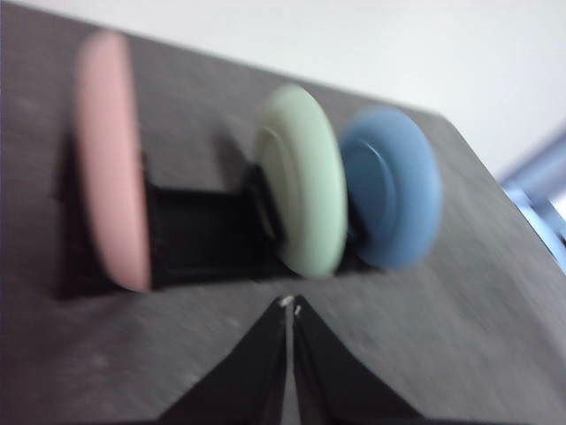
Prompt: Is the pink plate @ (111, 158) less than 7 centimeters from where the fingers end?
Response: No.

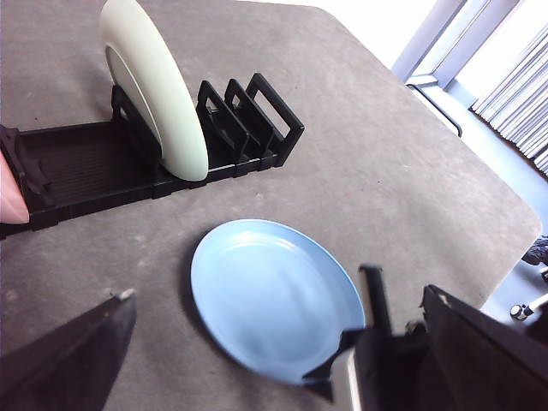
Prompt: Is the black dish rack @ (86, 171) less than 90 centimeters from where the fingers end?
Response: Yes.

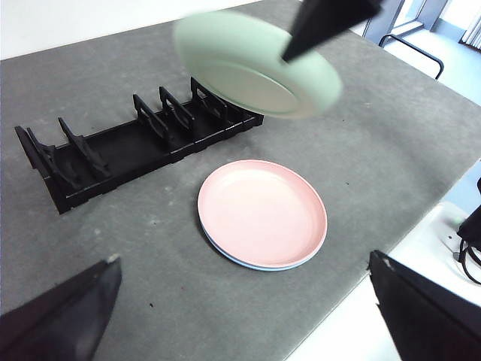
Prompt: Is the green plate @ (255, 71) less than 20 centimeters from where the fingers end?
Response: No.

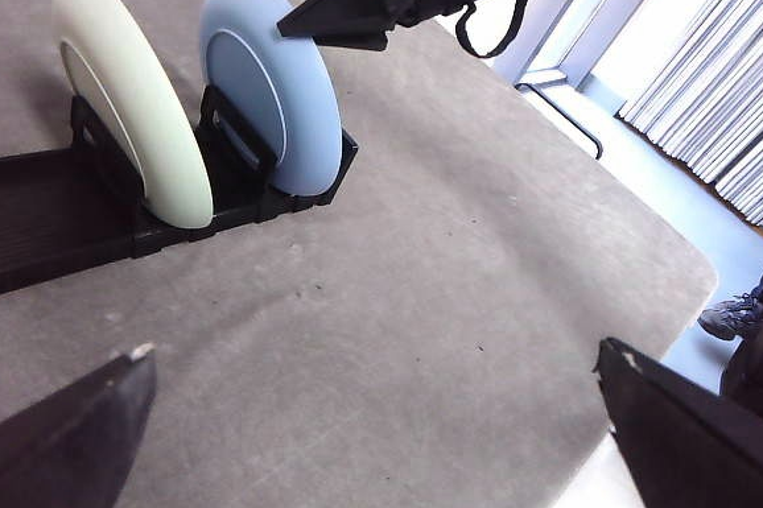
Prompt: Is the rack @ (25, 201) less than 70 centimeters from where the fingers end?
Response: Yes.

